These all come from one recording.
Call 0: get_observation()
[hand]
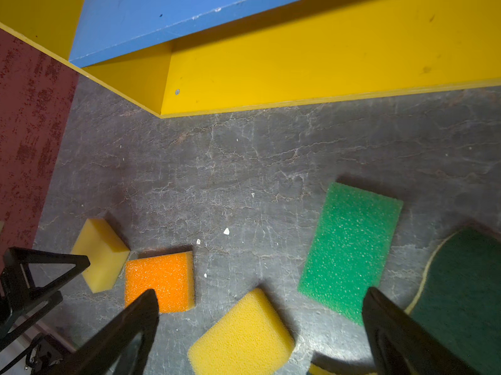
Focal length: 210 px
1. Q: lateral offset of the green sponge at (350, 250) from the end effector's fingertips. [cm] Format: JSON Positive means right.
{"right_cm": 9.2}
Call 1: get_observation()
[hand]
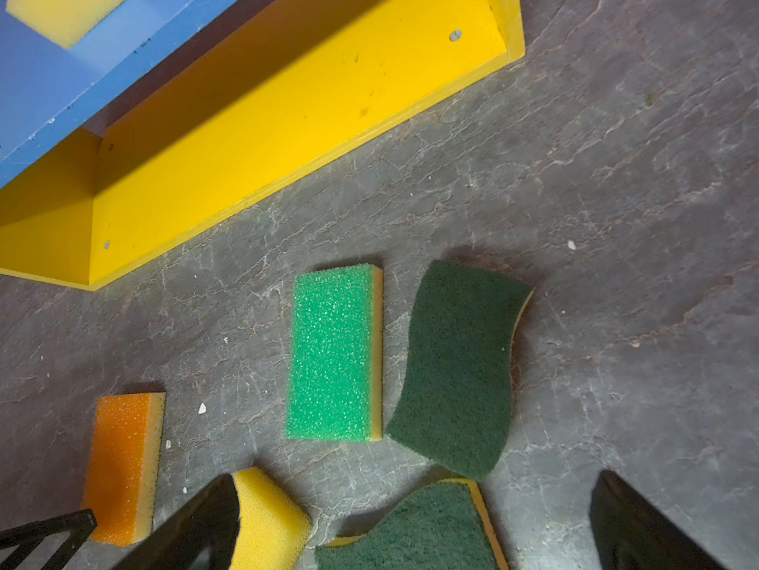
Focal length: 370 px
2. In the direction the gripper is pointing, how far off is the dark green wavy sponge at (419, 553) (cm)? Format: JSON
{"estimate_cm": 5.9}
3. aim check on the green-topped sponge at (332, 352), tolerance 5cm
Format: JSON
{"estimate": false}
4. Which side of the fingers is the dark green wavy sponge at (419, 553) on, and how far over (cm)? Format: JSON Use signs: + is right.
{"right_cm": 0.7}
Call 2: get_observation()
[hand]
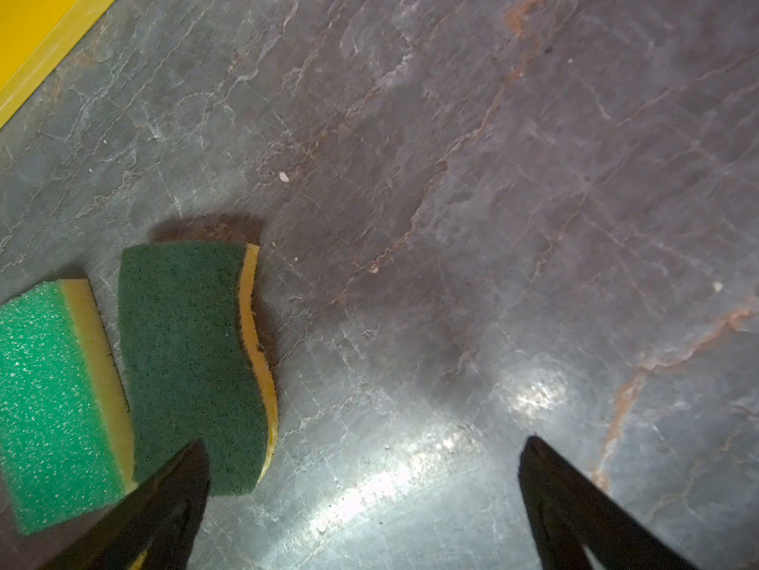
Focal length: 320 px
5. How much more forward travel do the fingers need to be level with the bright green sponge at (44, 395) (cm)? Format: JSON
{"estimate_cm": 6.6}
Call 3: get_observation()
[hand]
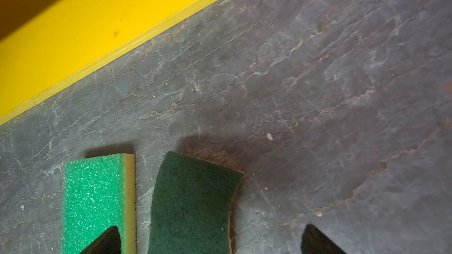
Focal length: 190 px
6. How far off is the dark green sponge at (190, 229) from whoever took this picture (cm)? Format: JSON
{"estimate_cm": 13.9}
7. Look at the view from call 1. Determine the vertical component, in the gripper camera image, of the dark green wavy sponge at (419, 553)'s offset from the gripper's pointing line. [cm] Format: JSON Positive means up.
{"up_cm": -12.9}
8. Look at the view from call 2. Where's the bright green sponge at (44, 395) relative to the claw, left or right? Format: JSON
{"estimate": "left"}
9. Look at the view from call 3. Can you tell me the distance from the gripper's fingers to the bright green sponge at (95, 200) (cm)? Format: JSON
{"estimate_cm": 12.9}
